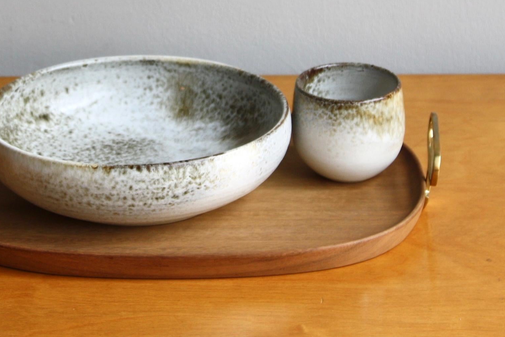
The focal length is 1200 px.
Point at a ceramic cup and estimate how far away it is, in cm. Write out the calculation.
Location: (348, 120)
Opposite edges: (344, 63), (353, 180)
Span in pixels = sqrt((353 - 344)**2 + (180 - 63)**2) = 117 px
Physical span ~ 8.8 cm
Depth = focal length * physical span / span in pixels = 1200 * 8.8 / 117 = 90.3 cm
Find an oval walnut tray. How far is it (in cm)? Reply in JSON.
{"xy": [188, 246], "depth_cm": 83.4}
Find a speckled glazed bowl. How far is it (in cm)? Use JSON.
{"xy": [135, 137], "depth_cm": 98.7}
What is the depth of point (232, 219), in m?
0.870
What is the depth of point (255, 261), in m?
0.818
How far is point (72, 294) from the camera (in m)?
0.809
